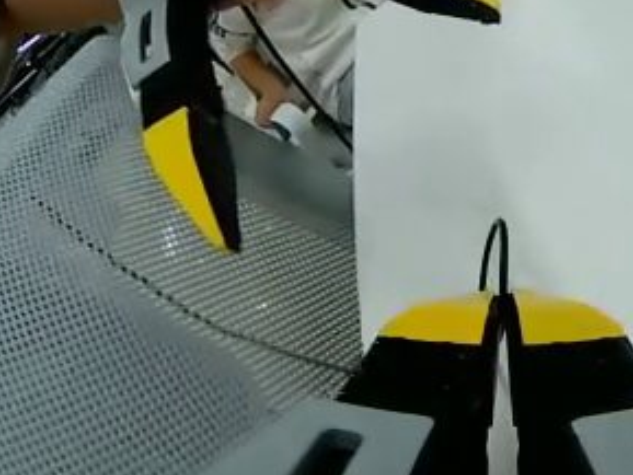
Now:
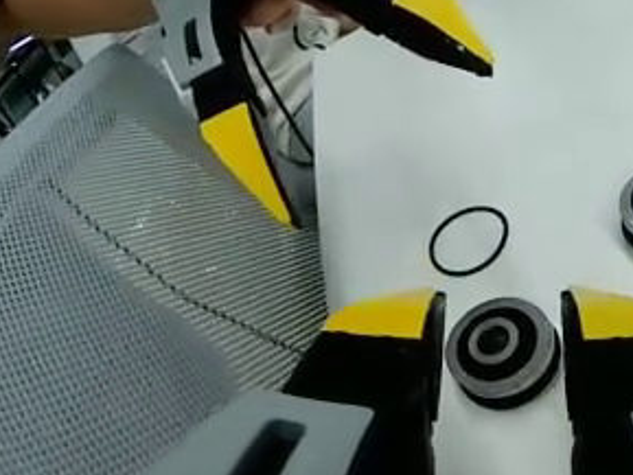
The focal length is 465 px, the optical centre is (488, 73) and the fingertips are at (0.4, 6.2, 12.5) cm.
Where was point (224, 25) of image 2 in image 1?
[183, 13]
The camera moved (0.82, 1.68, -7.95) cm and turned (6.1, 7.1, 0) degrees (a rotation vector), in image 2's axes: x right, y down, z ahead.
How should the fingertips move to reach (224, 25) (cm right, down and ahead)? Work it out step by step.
Match in image 1: (183, 13)
Lens distortion: too large to triangulate
Depth: about 17.4 cm
Right of the camera: about -11.2 cm
Down from the camera: about -2.1 cm
Offset = (right, down, depth) - fingertips = (-11.2, -2.1, 17.4) - (0.4, 6.2, 12.5) = (-11.6, -8.3, 4.9) cm
Between the fingers? no
